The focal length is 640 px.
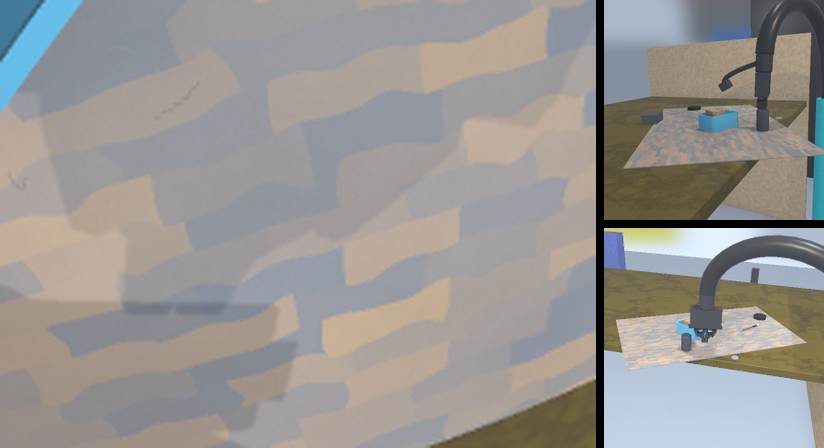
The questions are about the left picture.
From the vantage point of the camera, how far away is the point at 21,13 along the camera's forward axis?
0.285ft

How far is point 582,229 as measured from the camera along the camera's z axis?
145 mm

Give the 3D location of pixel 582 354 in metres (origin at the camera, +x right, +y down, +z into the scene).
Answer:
(0.084, 0.035, 0.169)

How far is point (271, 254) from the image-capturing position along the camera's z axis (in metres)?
0.125

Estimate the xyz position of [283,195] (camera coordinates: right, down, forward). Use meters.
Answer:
(-0.003, -0.005, 0.119)

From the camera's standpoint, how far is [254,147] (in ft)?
0.369

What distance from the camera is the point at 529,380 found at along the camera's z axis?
16.7cm

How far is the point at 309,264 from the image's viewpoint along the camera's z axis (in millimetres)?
128

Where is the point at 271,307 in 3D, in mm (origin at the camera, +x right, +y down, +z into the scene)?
(-5, 17, 131)

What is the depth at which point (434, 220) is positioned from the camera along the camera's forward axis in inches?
5.17

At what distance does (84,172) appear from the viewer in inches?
4.16

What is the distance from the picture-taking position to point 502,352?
158 mm
